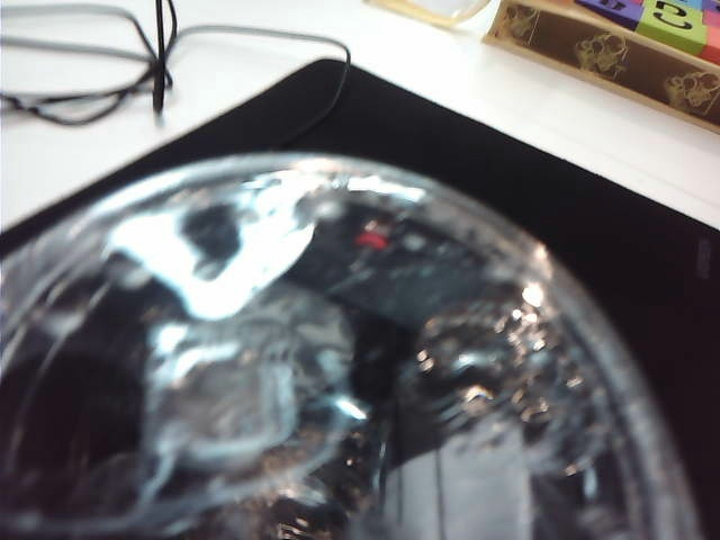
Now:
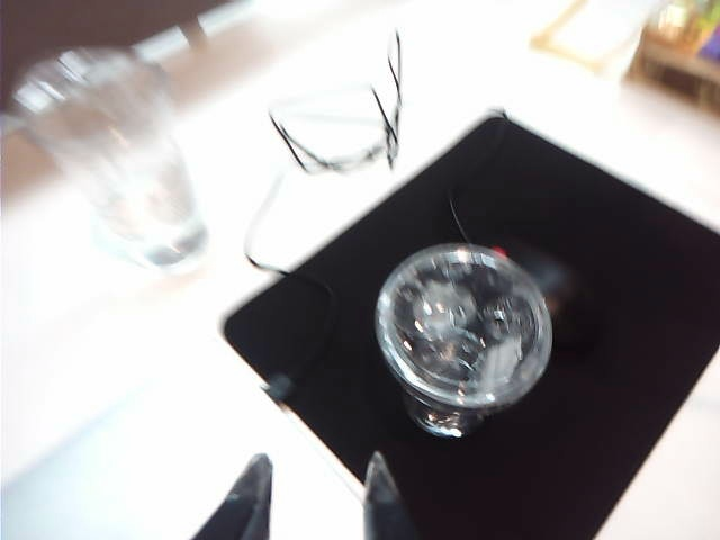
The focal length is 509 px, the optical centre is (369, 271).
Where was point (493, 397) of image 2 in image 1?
out of view
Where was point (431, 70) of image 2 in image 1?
[230, 3]
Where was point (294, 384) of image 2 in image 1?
out of view
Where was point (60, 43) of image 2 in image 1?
out of view
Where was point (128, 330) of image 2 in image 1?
out of view
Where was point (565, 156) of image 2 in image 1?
[439, 118]
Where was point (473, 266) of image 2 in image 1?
[361, 208]
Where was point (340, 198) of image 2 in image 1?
[46, 162]
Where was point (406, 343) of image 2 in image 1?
out of view
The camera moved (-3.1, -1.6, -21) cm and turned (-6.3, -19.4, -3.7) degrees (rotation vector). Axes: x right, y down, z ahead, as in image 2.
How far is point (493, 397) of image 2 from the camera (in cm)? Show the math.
Match in image 1: out of view, so can't triangulate
Depth ≈ 25.2 cm
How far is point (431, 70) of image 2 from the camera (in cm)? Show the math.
Match in image 1: (230, 3)
Lens distortion: small
Corrected for the turn = (230, 3) rotated by (6.3, 19.4, 3.7) degrees = (422, -67)
Parallax in y = -67 - 70 = -137 px
Pixels from centre = -67 - 271 = -338 px
Depth = (focal length × move down - pixels from centre × move ahead) / parallax = (509 × (-1.6) - (-338) × (-21)) / (-137) = (-814.4 - 7098) / (-137) = -7912.4 / (-137) = 57.8 cm
